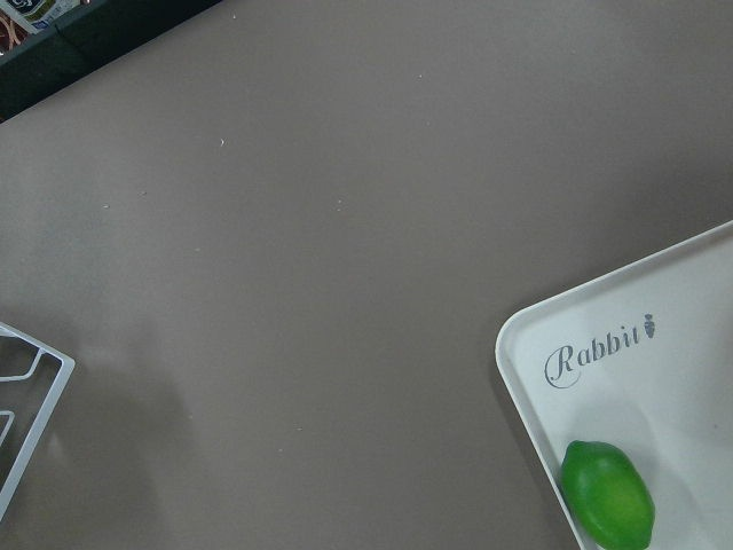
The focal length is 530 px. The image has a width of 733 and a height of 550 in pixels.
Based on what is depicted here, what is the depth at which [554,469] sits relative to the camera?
0.367m

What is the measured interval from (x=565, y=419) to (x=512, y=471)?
2.06 inches

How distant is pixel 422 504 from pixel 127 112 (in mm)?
421

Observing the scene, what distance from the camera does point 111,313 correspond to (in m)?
0.453

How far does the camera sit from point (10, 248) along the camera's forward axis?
0.481 m

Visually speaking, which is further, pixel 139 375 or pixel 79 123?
pixel 79 123

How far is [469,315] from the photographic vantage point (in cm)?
40.4

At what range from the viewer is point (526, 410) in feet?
1.242

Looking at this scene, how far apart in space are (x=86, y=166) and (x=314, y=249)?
0.759 ft

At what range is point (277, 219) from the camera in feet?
1.457

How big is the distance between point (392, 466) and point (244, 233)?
221mm

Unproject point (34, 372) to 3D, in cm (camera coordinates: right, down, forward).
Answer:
(-28.3, 8.1, 45.3)

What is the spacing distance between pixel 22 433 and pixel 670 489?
0.502 meters

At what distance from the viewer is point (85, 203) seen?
1.564 feet

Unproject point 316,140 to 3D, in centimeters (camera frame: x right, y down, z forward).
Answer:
(-4.3, -11.7, 45.2)

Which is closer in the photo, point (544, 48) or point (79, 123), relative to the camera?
point (544, 48)

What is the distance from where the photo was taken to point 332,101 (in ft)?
1.497

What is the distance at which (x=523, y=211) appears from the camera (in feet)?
1.353

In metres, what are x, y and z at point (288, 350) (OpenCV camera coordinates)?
(-0.063, 0.057, 0.422)

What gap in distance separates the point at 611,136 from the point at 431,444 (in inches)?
10.71

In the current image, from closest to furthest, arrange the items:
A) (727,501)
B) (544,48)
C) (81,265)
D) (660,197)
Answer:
1. (727,501)
2. (660,197)
3. (544,48)
4. (81,265)

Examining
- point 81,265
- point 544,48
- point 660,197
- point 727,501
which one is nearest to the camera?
point 727,501

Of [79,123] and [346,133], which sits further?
[79,123]
